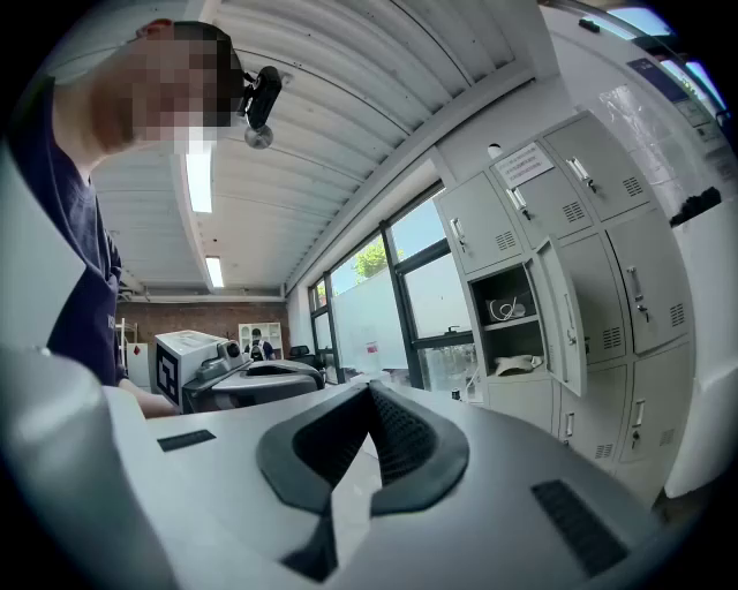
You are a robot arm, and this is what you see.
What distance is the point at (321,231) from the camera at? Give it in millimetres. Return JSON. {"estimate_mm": 2566}
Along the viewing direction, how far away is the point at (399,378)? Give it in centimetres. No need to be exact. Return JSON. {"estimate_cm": 190}
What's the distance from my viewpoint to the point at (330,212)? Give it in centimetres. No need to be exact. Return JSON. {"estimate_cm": 221}
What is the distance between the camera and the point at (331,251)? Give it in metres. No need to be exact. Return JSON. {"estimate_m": 2.64}
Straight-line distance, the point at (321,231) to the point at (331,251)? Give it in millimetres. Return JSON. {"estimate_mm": 367}
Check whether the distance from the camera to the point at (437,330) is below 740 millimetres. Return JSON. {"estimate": false}
